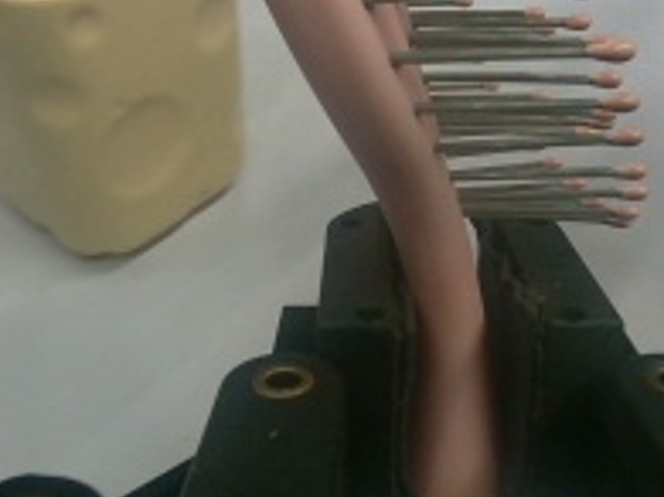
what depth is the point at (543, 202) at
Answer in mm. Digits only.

83

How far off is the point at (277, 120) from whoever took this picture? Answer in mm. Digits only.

336

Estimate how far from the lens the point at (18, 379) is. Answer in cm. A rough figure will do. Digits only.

25

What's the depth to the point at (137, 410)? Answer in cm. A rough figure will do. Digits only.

24

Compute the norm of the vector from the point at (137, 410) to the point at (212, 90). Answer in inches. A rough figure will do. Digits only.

4

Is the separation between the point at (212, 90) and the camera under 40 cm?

Yes

